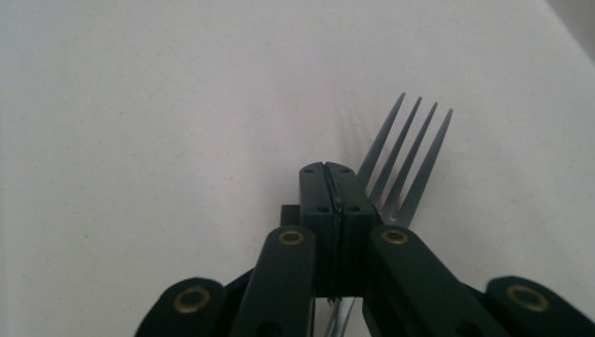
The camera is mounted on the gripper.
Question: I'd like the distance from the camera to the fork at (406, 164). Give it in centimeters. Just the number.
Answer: 11.8

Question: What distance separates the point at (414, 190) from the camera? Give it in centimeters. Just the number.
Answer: 11.4

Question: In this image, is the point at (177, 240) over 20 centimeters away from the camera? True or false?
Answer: False

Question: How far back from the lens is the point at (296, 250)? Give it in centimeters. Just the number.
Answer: 6.6

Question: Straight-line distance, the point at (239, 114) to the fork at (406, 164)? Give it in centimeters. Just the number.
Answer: 7.0

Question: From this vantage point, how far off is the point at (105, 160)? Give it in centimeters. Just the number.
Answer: 11.9

